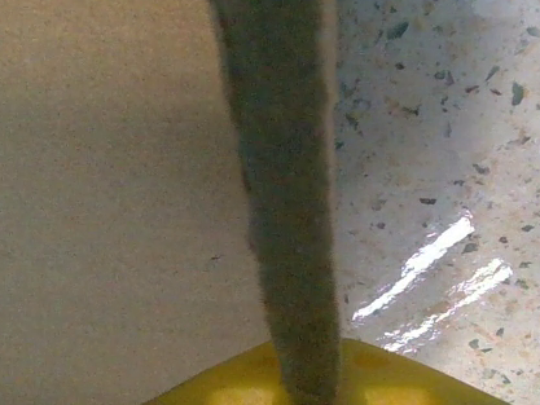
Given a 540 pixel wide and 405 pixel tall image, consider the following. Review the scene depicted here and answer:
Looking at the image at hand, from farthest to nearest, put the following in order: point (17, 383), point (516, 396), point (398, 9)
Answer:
point (17, 383), point (516, 396), point (398, 9)

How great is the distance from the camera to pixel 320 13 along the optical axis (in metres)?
0.088

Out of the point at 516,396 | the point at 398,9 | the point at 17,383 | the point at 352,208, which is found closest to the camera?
the point at 398,9

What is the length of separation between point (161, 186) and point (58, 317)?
0.057m

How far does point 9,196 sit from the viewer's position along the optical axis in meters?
0.126

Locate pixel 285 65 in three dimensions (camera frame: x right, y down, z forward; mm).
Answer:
(3, -25, 90)

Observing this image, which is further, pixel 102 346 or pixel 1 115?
pixel 102 346

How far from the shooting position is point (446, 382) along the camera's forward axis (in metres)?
0.071

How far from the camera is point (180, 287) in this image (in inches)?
5.17

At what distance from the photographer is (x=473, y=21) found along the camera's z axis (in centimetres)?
8.6

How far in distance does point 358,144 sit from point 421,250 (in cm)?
3.0

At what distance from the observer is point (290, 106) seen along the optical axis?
95mm

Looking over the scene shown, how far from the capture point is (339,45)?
3.67 inches

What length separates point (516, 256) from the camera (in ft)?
0.358

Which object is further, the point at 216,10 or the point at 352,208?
the point at 352,208

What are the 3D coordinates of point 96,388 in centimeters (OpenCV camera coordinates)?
(-5.1, 5.5, 15.9)

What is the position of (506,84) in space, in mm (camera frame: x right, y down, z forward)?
(44, -22, 90)

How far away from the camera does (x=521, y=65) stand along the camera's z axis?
8.8 centimetres

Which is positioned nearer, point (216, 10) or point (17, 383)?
point (216, 10)

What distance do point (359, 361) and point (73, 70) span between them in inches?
3.10

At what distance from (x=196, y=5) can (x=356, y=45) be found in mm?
31
